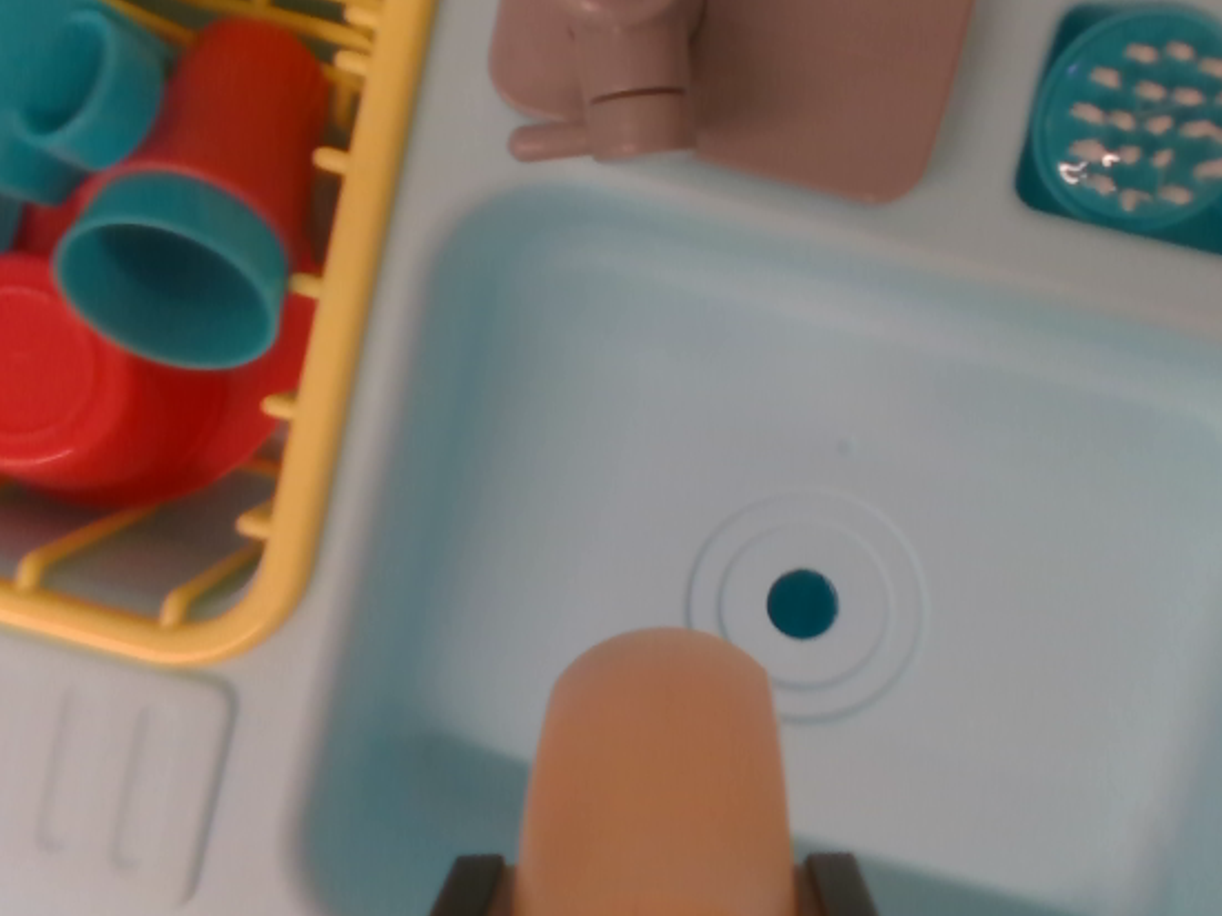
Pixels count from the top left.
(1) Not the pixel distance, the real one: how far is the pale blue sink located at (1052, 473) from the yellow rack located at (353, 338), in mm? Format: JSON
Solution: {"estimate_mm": 172}
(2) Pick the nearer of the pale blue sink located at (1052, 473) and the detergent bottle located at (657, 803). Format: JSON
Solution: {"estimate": "detergent bottle"}
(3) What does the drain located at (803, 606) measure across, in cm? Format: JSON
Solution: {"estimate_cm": 1.7}
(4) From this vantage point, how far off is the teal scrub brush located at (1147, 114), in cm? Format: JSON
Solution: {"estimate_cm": 25.7}
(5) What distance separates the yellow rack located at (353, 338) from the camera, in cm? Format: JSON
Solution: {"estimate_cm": 26.9}
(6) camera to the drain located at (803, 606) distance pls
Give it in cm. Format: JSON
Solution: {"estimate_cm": 34.0}
